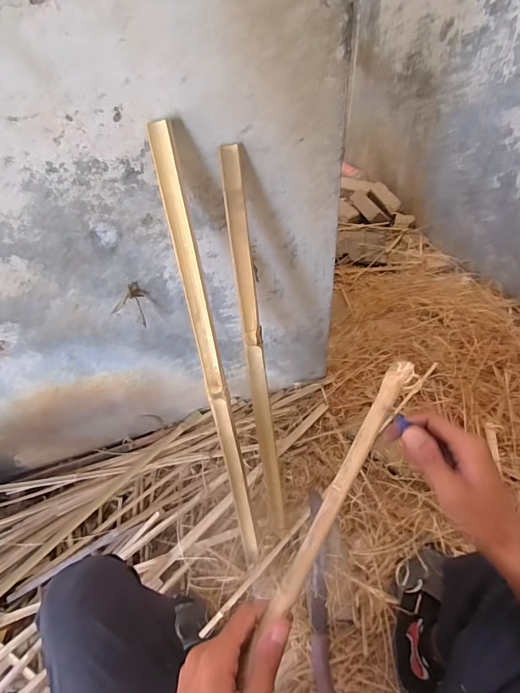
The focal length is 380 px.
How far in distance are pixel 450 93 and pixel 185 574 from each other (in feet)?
5.37

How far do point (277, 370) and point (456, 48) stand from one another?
1.15 m

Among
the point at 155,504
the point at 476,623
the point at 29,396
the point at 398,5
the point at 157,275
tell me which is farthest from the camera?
the point at 398,5

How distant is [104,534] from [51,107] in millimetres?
903

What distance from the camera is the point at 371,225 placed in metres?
1.64

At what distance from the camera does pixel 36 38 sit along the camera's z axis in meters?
0.45

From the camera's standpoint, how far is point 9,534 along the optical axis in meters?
0.91

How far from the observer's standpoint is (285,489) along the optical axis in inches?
37.61

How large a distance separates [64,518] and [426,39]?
71.97 inches

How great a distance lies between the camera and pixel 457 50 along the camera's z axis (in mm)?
1186

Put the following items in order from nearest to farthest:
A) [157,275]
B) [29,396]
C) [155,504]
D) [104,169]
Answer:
[104,169] → [157,275] → [29,396] → [155,504]

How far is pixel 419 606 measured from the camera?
2.386 feet

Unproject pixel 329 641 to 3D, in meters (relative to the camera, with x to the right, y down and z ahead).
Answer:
(0.138, 0.583, 0.754)

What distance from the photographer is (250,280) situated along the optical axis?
670mm

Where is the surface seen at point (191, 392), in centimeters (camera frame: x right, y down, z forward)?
(-19.1, 12.7, 105.5)

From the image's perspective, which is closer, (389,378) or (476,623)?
(389,378)

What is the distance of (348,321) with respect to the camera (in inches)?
53.41

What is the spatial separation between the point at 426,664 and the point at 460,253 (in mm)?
1280

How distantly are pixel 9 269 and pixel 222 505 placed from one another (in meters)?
0.69

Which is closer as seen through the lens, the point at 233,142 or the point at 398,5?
the point at 233,142

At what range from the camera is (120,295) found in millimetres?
739

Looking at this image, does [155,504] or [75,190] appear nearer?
[75,190]

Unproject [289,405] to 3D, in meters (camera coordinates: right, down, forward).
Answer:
(0.084, 0.169, 1.084)
